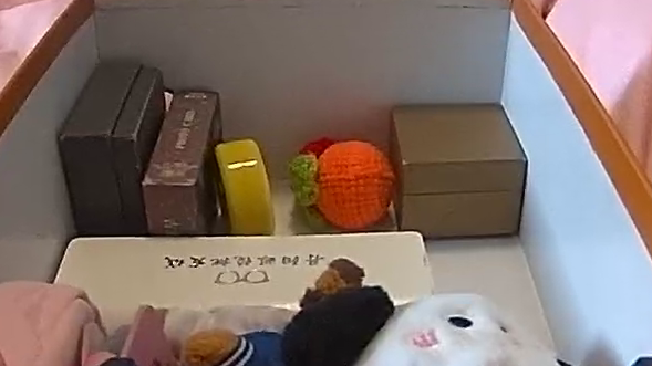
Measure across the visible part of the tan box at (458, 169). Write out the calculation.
Real size ≈ 7.1 cm
Edge pixels: (456, 104), (462, 239)
Apparent size = sqrt((462 - 456)^2 + (239 - 104)^2) = 135 px
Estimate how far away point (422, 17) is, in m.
0.41
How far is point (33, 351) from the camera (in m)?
0.22
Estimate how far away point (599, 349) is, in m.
0.28
